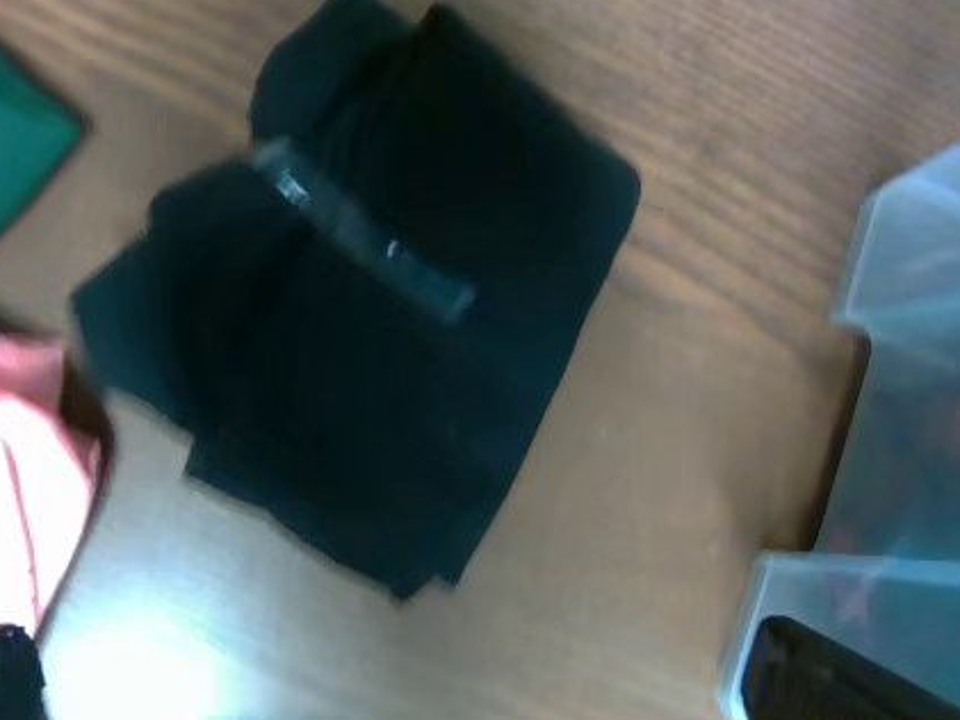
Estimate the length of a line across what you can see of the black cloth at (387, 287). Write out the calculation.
Real size ≈ 16.5 cm
Endpoints: (223, 491), (543, 96)
Size in pixels = √((543 - 223)² + (491 - 96)²) = 508 px
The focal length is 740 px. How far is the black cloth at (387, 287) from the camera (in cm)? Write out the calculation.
Distance = focal length · real size / size in pixels = 740 · 16.5 / 508 = 24.0 cm
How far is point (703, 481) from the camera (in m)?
0.30
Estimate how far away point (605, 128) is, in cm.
29.8
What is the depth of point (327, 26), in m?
0.24
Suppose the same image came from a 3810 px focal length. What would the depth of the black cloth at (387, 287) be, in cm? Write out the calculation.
Distance = focal length · real size / size in pixels = 3810 · 16.5 / 508 = 123.8 cm
